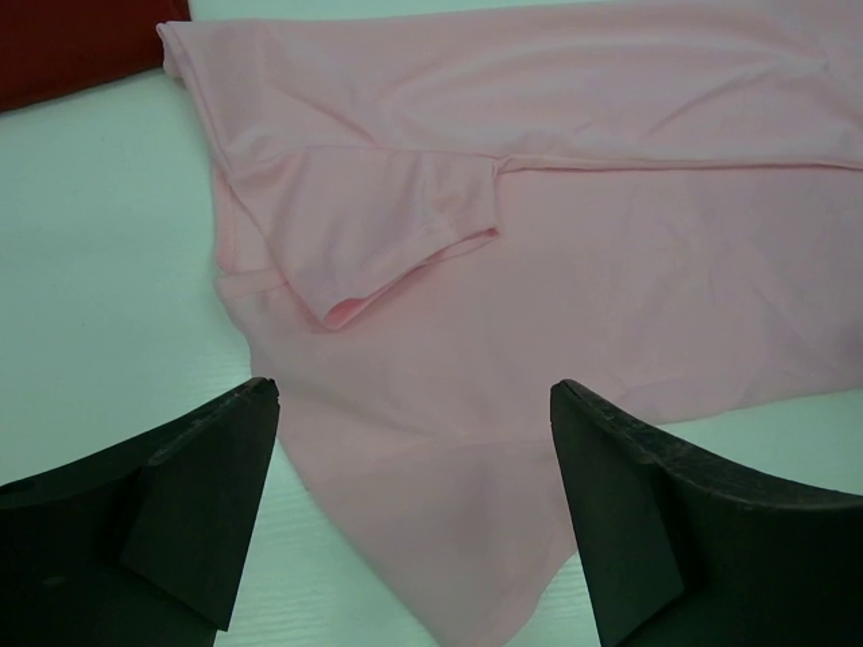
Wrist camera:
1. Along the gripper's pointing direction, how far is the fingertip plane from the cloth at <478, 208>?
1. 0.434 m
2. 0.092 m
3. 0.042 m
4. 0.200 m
4
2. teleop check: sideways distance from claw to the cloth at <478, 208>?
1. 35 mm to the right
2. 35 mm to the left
1
